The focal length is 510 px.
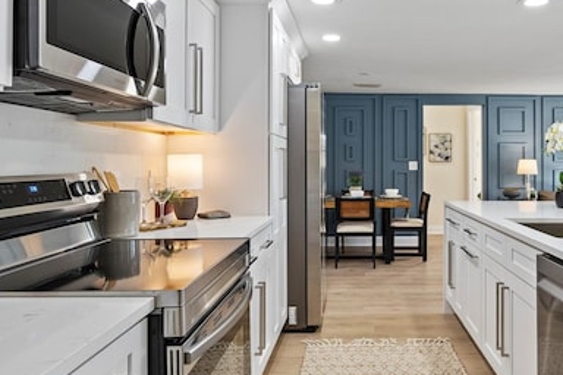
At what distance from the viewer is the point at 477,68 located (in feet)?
17.9

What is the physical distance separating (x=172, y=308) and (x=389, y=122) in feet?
22.2

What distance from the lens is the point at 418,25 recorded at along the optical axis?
12.5 feet

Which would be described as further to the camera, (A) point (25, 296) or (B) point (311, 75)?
(B) point (311, 75)

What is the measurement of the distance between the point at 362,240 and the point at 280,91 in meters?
4.45

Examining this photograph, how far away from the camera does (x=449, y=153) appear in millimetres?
8912

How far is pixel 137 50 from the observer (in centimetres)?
181

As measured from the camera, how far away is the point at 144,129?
2718 mm

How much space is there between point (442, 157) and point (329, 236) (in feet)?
9.54

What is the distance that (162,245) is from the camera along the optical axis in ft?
6.44

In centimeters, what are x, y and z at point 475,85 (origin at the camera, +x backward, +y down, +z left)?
(-682, -144, -273)

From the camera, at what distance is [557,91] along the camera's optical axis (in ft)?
23.5

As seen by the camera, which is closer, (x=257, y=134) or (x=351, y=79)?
(x=257, y=134)

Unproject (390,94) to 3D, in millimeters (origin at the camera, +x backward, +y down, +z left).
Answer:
(-7608, -1430, -1685)

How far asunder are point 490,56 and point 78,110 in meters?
4.12

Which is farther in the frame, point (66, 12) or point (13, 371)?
point (66, 12)

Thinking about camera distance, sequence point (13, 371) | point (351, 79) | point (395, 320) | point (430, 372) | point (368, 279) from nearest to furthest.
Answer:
point (13, 371)
point (430, 372)
point (395, 320)
point (368, 279)
point (351, 79)

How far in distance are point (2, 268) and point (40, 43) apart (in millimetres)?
671

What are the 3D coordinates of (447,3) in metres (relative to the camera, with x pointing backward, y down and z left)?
(-3.24, -1.23, -1.11)

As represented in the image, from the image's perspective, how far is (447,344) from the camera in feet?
10.7

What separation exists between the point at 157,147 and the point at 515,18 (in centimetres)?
265

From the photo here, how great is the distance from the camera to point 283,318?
11.3 feet

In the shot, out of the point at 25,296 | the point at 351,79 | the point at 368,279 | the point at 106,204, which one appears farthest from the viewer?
the point at 351,79
